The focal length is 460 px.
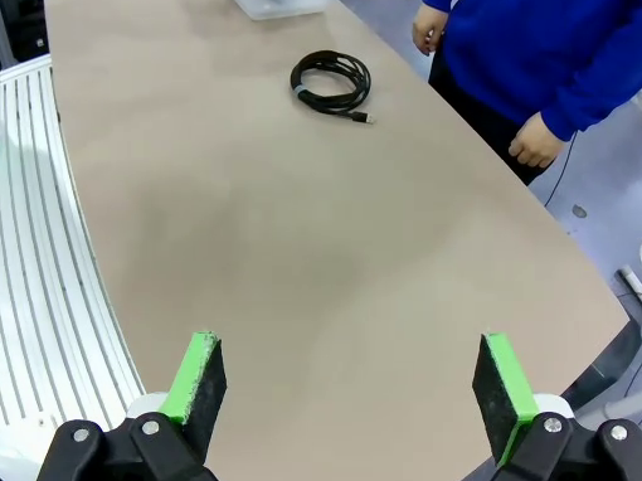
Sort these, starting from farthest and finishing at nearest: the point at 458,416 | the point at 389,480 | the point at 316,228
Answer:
the point at 316,228 > the point at 458,416 > the point at 389,480

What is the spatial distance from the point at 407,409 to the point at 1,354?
56.5cm

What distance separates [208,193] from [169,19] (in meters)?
0.44

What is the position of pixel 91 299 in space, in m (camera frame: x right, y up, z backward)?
(-0.339, -0.087, -0.611)

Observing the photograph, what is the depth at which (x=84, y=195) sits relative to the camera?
53.3 cm

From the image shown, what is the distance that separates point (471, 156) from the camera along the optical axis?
0.67 meters

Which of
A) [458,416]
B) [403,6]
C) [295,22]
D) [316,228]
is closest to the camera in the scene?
[458,416]

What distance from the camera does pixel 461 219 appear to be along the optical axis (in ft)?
1.97

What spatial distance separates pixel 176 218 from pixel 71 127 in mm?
246

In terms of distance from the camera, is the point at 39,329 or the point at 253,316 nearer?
the point at 253,316

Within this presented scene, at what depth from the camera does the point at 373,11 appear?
2.66m

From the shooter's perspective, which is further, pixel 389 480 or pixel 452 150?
pixel 452 150

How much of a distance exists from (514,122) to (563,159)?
4.967ft

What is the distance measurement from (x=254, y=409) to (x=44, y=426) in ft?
1.03

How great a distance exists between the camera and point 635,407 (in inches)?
32.74

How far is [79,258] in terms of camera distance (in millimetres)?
642

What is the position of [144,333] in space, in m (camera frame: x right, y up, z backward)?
(-0.189, -0.099, -0.454)

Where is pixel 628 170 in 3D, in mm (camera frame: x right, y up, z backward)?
(1766, 397, -2176)

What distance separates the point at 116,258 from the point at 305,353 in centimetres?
24.3

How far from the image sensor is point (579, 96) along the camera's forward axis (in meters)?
0.69

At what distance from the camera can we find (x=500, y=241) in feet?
1.94

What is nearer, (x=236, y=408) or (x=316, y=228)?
(x=236, y=408)

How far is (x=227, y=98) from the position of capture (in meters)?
0.66
